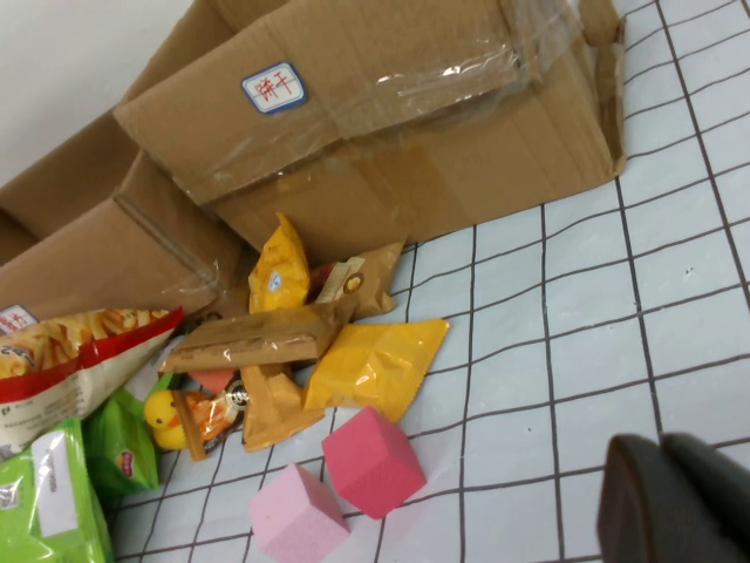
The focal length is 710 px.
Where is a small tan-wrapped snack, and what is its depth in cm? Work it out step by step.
Pixel: (274, 415)
Edges: (282, 365), (283, 438)
Apparent span = √((283 − 282)² + (438 − 365)²) = 73 px
True span ≈ 4.7 cm
Distance from the camera = focal length × true span / apparent span = 710 × 4.7 / 73 = 45.7 cm
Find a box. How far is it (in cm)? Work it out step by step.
Pixel: (441, 116)
Edges: (128, 131), (621, 131)
Apparent span = 621 − 128 = 493 px
True span ≈ 30.8 cm
Distance from the camera = focal length × true span / apparent span = 710 × 30.8 / 493 = 44.4 cm
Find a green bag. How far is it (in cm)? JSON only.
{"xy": [53, 522], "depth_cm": 42.6}
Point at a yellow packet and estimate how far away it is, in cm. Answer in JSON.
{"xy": [376, 364], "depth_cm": 41.4}
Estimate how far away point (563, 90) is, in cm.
38.4
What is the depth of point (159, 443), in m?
0.512
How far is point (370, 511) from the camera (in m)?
0.372
